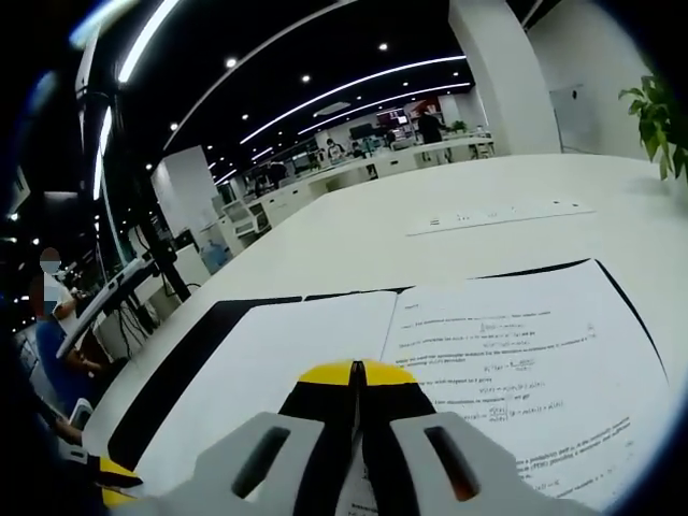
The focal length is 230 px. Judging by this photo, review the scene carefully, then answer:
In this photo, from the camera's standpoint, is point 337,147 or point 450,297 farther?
point 337,147

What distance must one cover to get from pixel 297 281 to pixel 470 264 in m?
0.207

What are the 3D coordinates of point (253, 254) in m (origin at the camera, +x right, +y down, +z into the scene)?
(-0.233, -0.022, 0.494)

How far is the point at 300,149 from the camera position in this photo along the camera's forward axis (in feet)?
17.031

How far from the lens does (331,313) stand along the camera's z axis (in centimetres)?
19.2

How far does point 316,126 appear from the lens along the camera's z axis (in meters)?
5.154

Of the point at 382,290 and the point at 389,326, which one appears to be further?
the point at 382,290

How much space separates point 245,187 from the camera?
4.985 meters

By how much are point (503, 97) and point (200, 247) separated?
5.110m

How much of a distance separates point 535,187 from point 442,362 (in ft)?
1.322

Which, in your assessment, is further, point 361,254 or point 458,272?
point 361,254

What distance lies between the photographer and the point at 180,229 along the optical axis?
353.9 cm

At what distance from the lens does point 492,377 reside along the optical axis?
88 millimetres

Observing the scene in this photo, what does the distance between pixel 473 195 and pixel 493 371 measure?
0.356 metres

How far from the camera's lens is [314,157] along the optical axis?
5.125 metres

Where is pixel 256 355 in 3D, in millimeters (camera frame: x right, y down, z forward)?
(-84, 80, 174)

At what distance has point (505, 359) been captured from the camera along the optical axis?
0.306 ft
